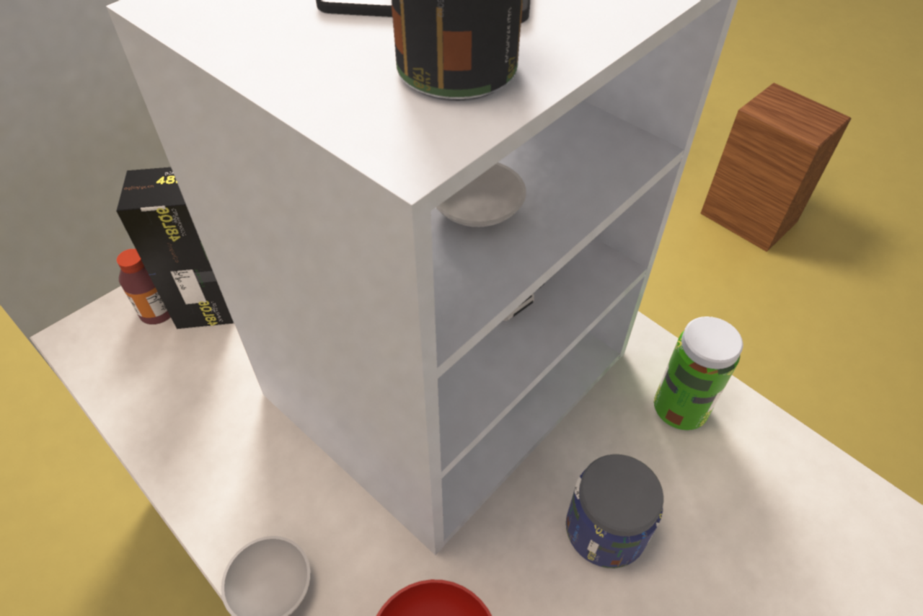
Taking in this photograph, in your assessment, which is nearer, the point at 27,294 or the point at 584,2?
the point at 584,2

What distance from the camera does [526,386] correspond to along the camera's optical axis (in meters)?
0.66

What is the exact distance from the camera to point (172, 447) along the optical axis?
80.6 centimetres

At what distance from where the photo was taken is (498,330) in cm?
69.9

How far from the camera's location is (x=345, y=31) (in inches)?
17.84

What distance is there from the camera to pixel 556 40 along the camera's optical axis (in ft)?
1.47

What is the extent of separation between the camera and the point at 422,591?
677 mm

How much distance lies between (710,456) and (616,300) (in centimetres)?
23.0

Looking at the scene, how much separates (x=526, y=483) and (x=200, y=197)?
1.501 ft

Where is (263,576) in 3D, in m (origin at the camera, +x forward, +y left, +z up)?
(0.709, 0.202, -0.275)

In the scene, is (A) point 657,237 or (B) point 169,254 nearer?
(A) point 657,237

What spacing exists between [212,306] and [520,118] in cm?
61.8

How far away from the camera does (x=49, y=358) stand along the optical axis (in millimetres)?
884

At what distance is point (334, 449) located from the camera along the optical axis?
76.4cm

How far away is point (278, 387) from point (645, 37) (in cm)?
52.9

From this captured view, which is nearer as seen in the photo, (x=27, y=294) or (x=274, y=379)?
(x=274, y=379)

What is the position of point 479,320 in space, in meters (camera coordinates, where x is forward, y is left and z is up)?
(0.504, -0.013, -0.009)
